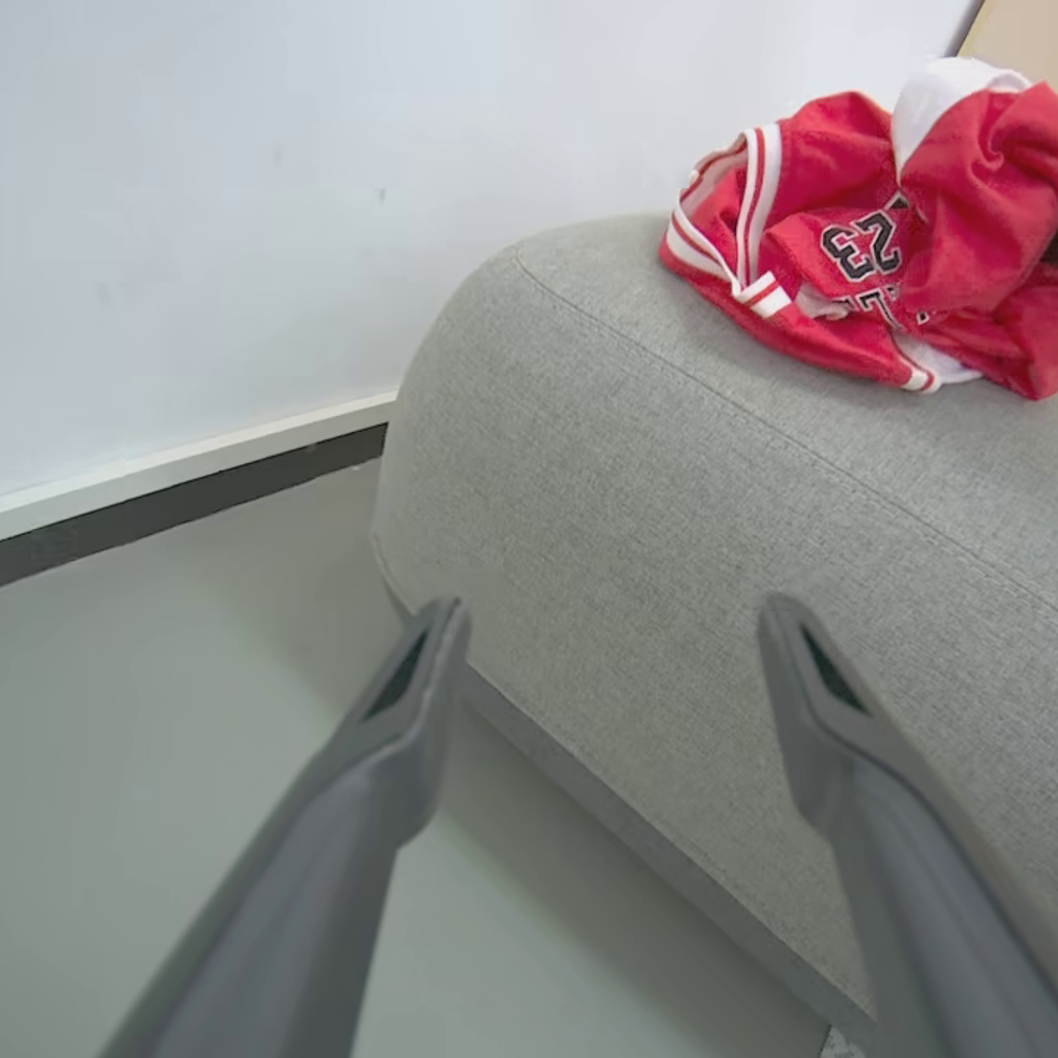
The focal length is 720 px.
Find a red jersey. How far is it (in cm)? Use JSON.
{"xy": [889, 250], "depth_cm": 31.1}
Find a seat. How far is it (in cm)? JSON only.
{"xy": [976, 588], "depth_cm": 27.7}
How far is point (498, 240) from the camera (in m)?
0.690
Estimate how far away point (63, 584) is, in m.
0.498
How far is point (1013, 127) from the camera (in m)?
0.282
